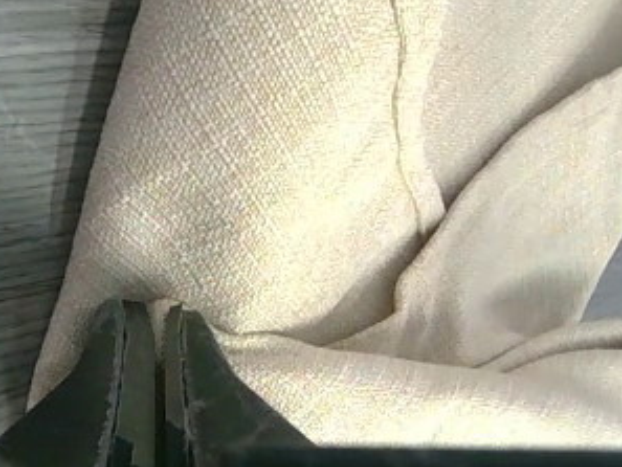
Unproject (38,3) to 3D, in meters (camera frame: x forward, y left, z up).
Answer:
(0.116, 0.040, 0.034)

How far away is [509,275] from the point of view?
0.26 metres

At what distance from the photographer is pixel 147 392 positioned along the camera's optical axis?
0.326ft

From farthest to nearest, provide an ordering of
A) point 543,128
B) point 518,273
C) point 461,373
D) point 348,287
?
point 518,273 > point 543,128 > point 461,373 > point 348,287

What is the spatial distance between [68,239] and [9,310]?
1.6cm

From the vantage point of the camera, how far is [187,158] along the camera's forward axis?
135mm

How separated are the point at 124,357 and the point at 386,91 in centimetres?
7.4

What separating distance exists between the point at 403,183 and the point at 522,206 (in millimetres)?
66

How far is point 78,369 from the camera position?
10.2cm

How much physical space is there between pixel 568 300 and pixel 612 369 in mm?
27

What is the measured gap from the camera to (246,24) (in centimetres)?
13.2

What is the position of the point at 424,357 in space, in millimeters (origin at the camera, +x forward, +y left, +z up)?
(228, -29, -33)

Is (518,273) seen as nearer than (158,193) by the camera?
No

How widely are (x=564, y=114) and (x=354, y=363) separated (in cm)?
10.0

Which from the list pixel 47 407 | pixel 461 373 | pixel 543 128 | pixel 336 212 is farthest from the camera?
pixel 543 128

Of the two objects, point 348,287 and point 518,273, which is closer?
point 348,287

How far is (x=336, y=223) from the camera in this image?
0.17m

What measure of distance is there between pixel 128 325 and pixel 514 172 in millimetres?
141

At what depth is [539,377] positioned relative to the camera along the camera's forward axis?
9.75 inches

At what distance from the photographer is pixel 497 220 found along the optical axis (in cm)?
23.8

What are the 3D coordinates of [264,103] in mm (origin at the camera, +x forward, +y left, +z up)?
(138, 8, 22)

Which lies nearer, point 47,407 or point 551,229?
point 47,407

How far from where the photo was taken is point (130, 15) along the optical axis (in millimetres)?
129
